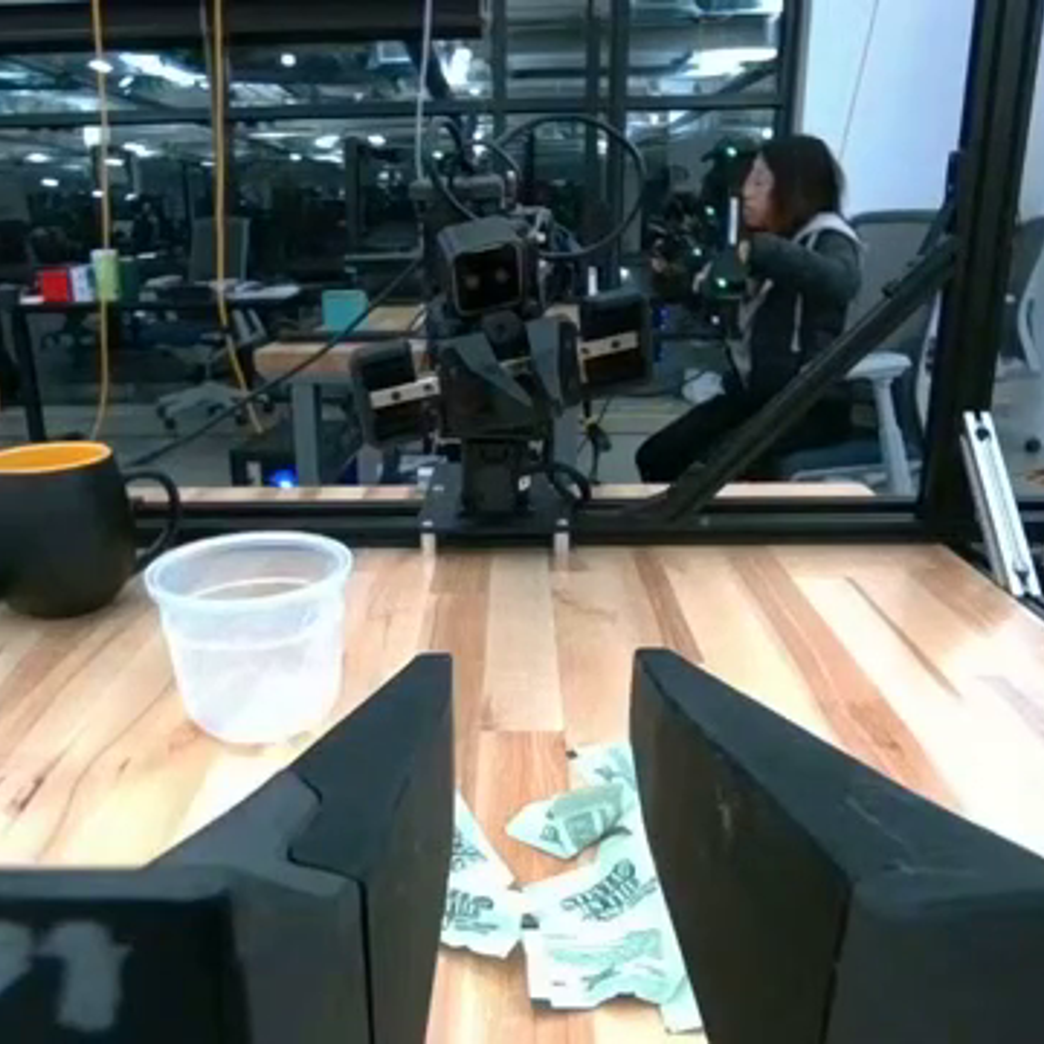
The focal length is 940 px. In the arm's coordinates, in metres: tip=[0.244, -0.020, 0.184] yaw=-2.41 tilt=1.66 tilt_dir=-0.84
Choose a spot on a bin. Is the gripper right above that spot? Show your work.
Bin: at (259, 630)
Going straight down, the gripper lands: below the image
Gap right in the image ≈ -0.112 m
Gap up in the image ≈ 0.325 m
Image right, in the arm's axes = (cos(yaw), sin(yaw)) = (cos(-2.41), sin(-2.41)) = (-0.744, -0.668)
Image up, in the arm's axes = (-sin(yaw), cos(yaw)) = (0.668, -0.744)
Move = gap right × image right + gap up × image up = -0.112 × (-0.744, -0.668) + 0.325 × (0.668, -0.744) = (0.300, -0.167) m
New position = tip + move = (0.244, -0.020) + (0.300, -0.167) = (0.544, -0.187) m
Length of the move = √(0.300² + (-0.167)²) = 0.343 m
Lined up (within 0.02 m)? 0.343 ≥ 0.02, so no
